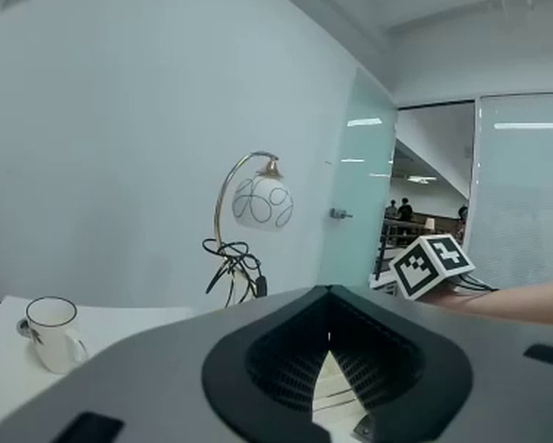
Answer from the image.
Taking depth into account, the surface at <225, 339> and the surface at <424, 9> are 316.3 cm apart.
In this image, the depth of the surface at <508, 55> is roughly 99.5 cm.
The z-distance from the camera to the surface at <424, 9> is 140.4 cm.
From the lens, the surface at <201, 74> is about 105.5 cm away.
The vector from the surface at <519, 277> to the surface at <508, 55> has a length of 213.8 cm.
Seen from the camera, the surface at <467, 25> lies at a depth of 124.8 cm.
